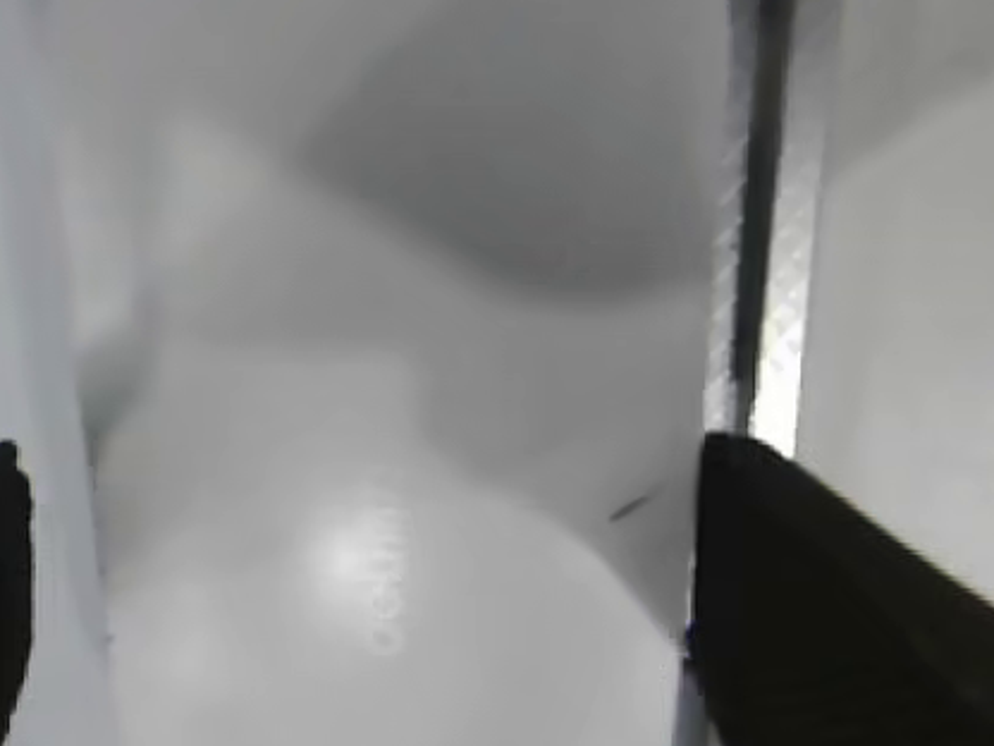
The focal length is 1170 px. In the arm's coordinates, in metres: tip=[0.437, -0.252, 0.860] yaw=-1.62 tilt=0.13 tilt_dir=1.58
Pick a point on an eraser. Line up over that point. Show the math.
Eraser: at (400, 388)
Where the gripper would land: (356, 508)
Error right in the image: about 0.004 m
Error up in the image: about 0.013 m
Image right, in the arm's axes = (cos(yaw), sin(yaw)) = (cos(-1.62), sin(-1.62)) = (-0.049, -0.999)
Image up, in the arm's axes = (-sin(yaw), cos(yaw)) = (0.999, -0.049)
Move = error right * image right + error up * image up = 0.004 * (-0.049, -0.999) + 0.013 * (0.999, -0.049) = (0.013, -0.005) m
Goal = tip + move = (0.437, -0.252) + (0.013, -0.005) = (0.450, -0.257) m
Distance to move = sqrt(0.013^2 + (-0.005)^2) = 0.014 m
Lined up before the move (within 0.02 m)? 0.014 < 0.02, so yes
